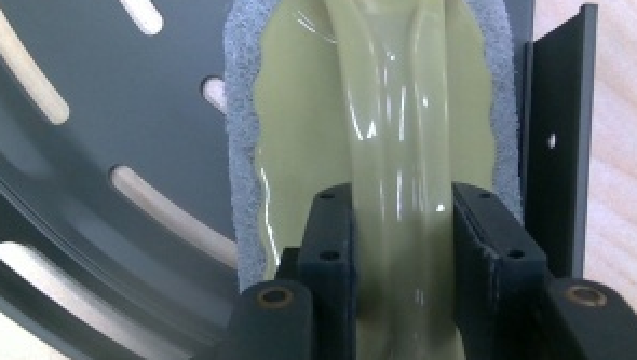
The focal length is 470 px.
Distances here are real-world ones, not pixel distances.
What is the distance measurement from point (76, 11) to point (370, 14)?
10.7 centimetres

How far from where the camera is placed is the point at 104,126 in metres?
0.155

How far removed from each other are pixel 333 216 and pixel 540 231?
73mm

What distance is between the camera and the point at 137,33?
0.502 ft

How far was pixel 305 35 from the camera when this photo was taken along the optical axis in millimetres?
102

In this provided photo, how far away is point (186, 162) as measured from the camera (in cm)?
15.4

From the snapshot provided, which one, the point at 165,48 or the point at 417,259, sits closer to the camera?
the point at 417,259

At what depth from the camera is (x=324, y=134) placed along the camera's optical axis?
0.105 meters

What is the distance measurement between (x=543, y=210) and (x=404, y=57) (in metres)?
0.067

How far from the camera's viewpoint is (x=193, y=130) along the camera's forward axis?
0.154 meters

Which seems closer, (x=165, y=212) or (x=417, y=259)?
(x=417, y=259)

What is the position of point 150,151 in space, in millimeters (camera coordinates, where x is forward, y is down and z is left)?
(154, -9, 53)

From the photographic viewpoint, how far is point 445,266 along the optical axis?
0.089m

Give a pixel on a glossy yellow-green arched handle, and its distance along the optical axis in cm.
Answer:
(378, 87), 9.0 cm

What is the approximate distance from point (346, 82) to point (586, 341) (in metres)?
0.059

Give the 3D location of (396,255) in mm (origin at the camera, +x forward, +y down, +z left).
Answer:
(88, 14, -15)

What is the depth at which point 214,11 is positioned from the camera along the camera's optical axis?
152 mm

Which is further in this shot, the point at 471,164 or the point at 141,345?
the point at 141,345
